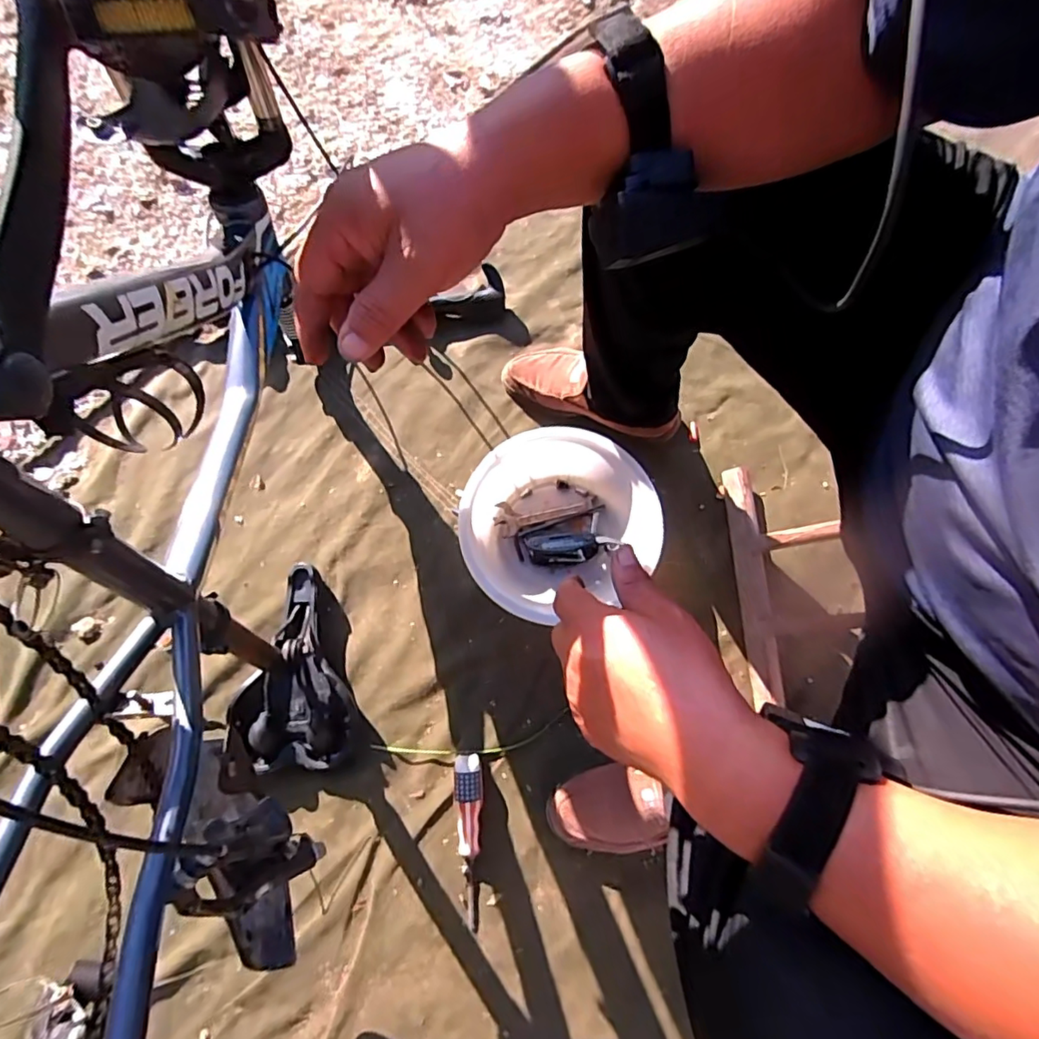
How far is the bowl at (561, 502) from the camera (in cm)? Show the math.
Opposite edges: (456, 525), (665, 525)
Physical span parallel to the image plane ~ 27.6 cm
Apparent span = 665 - 456 = 209 px
Focal length ~ 550 px
Distance from the camera = focal length * physical span / apparent span = 550 * 27.6 / 209 = 72.6 cm
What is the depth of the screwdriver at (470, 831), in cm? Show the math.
Opposite edges: (470, 753), (470, 930)
Physical span parallel to the image plane ~ 21.1 cm
Apparent span = 930 - 753 = 177 px
Distance from the camera = focal length * physical span / apparent span = 550 * 21.1 / 177 = 65.6 cm
